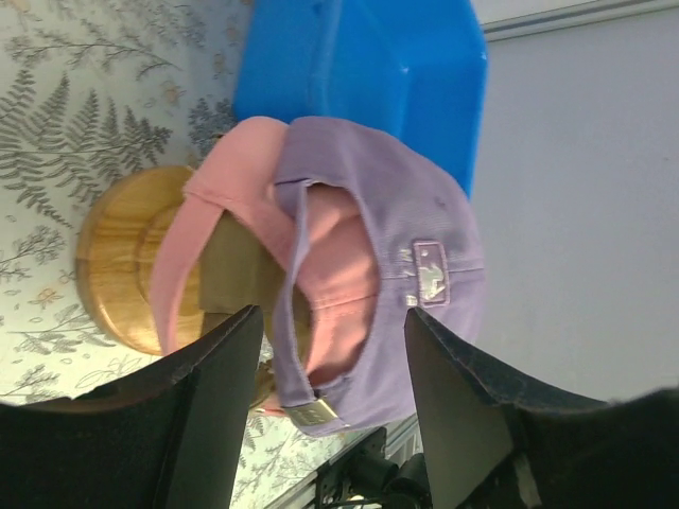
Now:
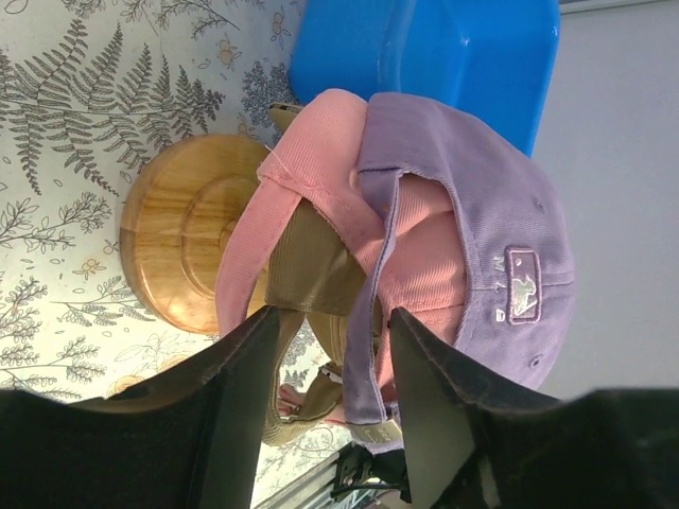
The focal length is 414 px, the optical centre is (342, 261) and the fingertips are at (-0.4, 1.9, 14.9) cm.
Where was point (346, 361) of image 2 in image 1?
[274, 350]
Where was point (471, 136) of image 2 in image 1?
[379, 149]
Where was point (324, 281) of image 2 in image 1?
[253, 283]
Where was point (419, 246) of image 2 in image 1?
[335, 247]
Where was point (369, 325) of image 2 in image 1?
[290, 316]
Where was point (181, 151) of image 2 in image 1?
[131, 182]
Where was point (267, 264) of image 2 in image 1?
[196, 271]
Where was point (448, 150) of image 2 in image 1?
[355, 161]
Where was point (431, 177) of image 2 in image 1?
[336, 184]
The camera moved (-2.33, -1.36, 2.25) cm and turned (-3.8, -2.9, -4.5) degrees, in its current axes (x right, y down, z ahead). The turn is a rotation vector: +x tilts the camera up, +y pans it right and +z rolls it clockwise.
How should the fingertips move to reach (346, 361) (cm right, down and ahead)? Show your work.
Same point in image 1: (274, 350)
Lens distortion: small
Corrected for the turn = (274, 350) rotated by (3.8, 2.9, 4.5) degrees = (290, 316)
Parallax in x = 290 - 346 = -56 px
Pixels from centre = 290 - 342 = -52 px
Depth = (focal length * move right - pixels from centre * move ahead) / parallax = (414 * (-2.33) - (-52) * 2.25) / (-56) = (-964.62 - (-117)) / (-56) = -847.62 / (-56) = 15.1 cm
Right of the camera = (x - centre x) * depth / focal length = (346 - 342) * 15.1 / 414 = 0.1 cm
Down from the camera = (y - centre y) * depth / focal length = (361 - 261) * 15.1 / 414 = 3.6 cm
From the fingertips = (right, down, depth) - fingertips = (0.1, 3.6, 15.1) - (-0.4, 1.9, 14.9) = (0.5, 1.7, 0.2) cm
Would the fingertips close on that exact spot? maybe
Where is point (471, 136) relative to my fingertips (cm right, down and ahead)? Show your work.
Same point in image 1: (379, 149)
Lens distortion: small
Corrected for the turn = (379, 149) rotated by (3.8, 2.9, 4.5) degrees = (411, 122)
Parallax in x = 411 - 471 = -60 px
Pixels from centre = 411 - 342 = 69 px
Depth = (focal length * move right - pixels from centre * move ahead) / parallax = (414 * (-2.33) - 69 * 2.25) / (-60) = (-964.62 - 155.25) / (-60) = -1119.87 / (-60) = 18.7 cm
Right of the camera = (x - centre x) * depth / focal length = (471 - 342) * 18.7 / 414 = 5.8 cm
Down from the camera = (y - centre y) * depth / focal length = (136 - 261) * 18.7 / 414 = -5.6 cm
From the fingertips = (right, down, depth) - fingertips = (5.8, -5.6, 18.7) - (-0.4, 1.9, 14.9) = (6.2, -7.5, 3.8) cm
Would the fingertips close on that exact spot? no
